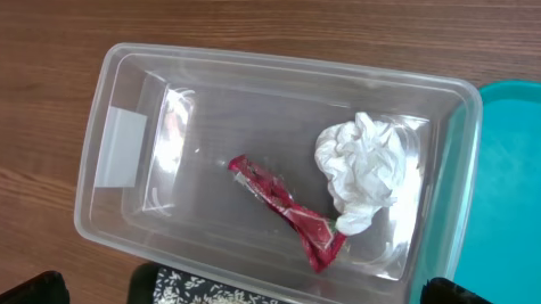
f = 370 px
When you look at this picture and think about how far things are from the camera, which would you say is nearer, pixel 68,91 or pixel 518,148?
pixel 518,148
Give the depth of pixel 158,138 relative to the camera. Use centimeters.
42.4
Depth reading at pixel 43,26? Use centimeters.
49.6
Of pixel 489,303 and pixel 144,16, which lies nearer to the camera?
pixel 489,303
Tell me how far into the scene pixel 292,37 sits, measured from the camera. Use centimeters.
40.9
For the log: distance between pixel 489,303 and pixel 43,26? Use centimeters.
58.9
